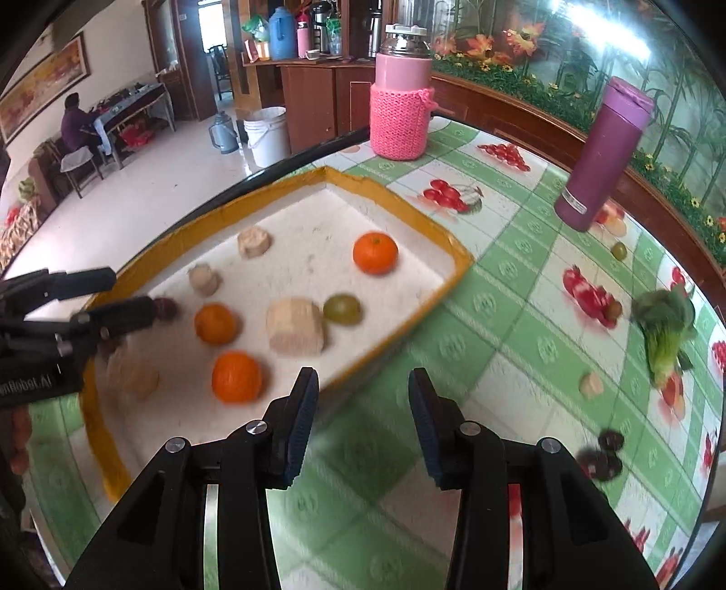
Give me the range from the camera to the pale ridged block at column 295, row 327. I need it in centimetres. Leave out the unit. 16.4
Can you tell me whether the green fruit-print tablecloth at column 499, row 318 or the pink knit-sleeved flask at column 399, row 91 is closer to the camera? green fruit-print tablecloth
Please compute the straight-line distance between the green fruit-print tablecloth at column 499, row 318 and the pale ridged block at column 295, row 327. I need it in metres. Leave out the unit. 0.157
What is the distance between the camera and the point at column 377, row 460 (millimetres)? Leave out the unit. 152
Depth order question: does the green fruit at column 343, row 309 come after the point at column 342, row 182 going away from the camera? No
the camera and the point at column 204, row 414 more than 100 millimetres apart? Yes
